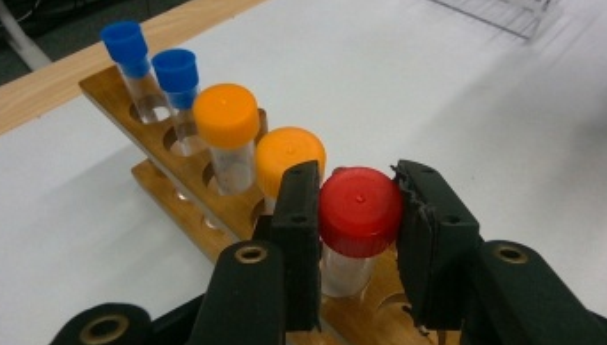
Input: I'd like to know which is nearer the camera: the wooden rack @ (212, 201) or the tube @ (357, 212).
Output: the tube
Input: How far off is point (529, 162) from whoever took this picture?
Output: 26.8 cm
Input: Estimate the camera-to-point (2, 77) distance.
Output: 137.6 cm
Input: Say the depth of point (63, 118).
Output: 31.1 cm
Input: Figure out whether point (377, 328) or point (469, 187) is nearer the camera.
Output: point (377, 328)
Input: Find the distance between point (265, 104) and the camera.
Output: 31.5 cm
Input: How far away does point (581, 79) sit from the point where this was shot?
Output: 32.6 cm
